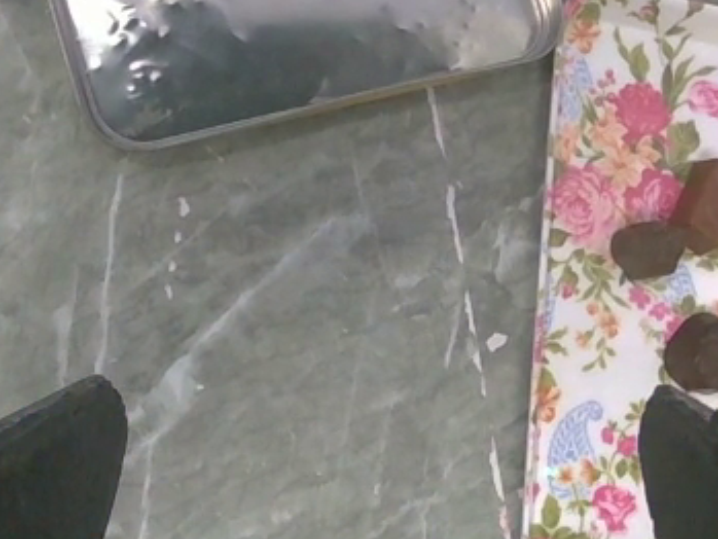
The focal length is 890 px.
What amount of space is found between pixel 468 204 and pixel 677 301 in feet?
0.326

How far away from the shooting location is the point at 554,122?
348mm

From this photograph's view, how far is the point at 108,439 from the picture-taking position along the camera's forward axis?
0.145 metres

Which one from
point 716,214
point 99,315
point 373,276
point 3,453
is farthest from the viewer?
point 716,214

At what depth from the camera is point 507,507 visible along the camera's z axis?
0.342m

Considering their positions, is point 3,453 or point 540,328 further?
point 540,328

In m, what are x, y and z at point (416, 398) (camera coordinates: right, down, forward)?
(0.023, 0.049, 0.337)

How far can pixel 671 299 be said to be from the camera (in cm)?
36.3

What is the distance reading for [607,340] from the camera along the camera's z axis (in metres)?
0.355

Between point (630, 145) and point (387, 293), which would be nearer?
point (387, 293)

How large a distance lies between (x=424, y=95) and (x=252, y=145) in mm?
71

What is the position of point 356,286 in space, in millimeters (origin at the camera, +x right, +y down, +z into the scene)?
(0, 7, 335)

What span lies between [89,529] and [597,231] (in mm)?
267

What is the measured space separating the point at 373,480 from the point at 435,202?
108 millimetres

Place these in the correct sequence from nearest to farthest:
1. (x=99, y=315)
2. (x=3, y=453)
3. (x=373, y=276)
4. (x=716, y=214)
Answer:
(x=3, y=453), (x=99, y=315), (x=373, y=276), (x=716, y=214)

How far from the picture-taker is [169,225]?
1.051ft

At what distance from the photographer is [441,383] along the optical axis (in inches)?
13.38

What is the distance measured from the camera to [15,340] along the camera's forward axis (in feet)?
1.002

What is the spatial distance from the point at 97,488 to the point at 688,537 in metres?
0.088

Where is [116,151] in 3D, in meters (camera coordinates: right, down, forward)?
(-0.084, -0.041, 0.318)

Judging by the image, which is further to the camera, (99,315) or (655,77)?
(655,77)

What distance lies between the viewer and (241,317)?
0.324 m

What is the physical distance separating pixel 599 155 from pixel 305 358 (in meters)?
0.147
